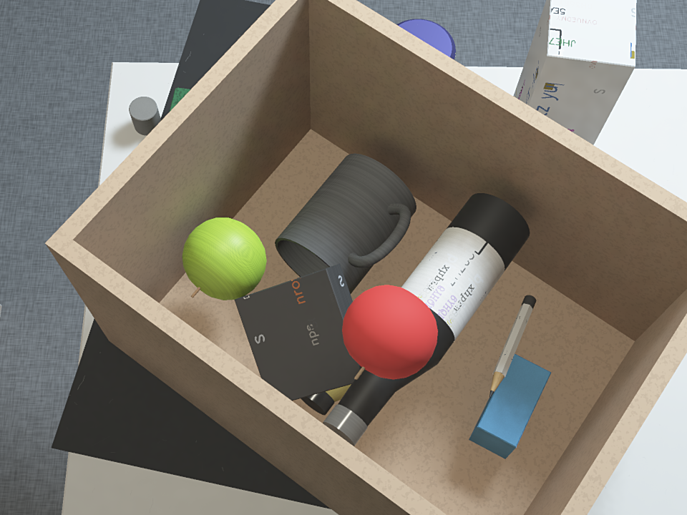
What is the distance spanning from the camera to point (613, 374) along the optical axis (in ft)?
2.825

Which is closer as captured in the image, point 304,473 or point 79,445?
point 304,473

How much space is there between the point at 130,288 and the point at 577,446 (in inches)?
14.62

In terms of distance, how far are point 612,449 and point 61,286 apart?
4.226 feet

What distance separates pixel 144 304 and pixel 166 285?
0.729ft

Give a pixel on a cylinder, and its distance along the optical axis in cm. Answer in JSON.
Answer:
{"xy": [144, 114], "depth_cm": 92.4}

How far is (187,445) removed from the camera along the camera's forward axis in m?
0.830

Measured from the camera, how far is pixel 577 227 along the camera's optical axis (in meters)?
0.780

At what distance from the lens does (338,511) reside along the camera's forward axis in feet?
2.594

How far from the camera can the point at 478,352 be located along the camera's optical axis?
2.841 ft

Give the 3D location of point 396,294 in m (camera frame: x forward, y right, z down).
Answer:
(0.659, 0.036, 0.026)

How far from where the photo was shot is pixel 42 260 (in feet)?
5.660

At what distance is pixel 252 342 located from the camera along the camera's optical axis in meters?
0.791

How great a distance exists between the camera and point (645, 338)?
0.799 meters

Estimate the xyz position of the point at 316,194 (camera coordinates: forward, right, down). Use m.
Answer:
(0.854, -0.024, -0.057)

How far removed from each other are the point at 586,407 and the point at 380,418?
18.5 cm

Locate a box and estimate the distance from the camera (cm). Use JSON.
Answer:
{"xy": [510, 408], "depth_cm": 79.5}

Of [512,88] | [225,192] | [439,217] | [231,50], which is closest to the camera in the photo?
[231,50]

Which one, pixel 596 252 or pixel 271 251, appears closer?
pixel 596 252
